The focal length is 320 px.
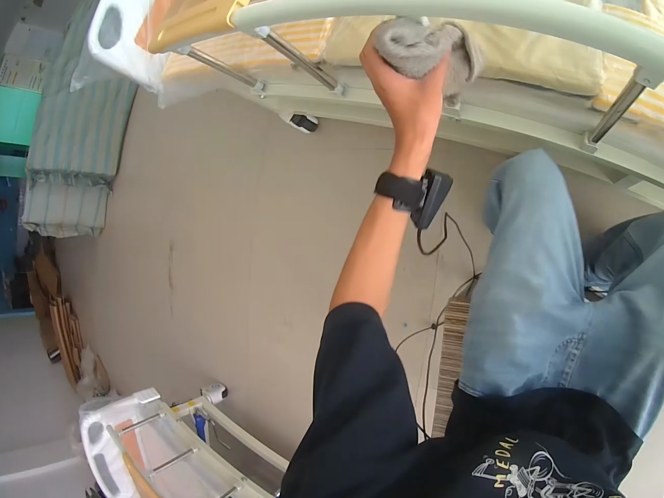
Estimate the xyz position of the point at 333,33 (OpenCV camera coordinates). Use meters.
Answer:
(-0.015, -0.389, 0.478)

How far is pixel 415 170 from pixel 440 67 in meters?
0.114

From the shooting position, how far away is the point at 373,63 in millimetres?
291

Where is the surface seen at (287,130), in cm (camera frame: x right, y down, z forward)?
(-19.2, -47.2, 120.7)

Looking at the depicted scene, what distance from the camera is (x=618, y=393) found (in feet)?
0.861

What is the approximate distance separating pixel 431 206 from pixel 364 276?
0.115 meters

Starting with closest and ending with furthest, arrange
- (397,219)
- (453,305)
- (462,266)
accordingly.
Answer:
(397,219) → (453,305) → (462,266)

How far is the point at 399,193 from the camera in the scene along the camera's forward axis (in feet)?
1.025

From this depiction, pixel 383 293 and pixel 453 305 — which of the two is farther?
pixel 453 305

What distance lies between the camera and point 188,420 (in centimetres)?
120.1

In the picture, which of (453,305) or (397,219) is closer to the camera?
(397,219)

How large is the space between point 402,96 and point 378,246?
15.7 cm

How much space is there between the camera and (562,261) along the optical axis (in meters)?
0.347

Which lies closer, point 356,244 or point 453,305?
point 356,244

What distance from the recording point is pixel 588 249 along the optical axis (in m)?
0.643

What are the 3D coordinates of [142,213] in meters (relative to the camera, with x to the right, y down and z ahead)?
(-1.366, -0.232, 1.939)

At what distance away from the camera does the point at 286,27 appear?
0.538m

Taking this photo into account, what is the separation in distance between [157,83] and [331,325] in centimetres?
105.3

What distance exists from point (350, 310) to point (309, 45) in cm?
49.8

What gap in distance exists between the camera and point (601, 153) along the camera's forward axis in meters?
0.386

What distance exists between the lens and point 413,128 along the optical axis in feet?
0.956

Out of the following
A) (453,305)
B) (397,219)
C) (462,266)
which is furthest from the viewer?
(462,266)

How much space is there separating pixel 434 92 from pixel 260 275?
120.0 cm
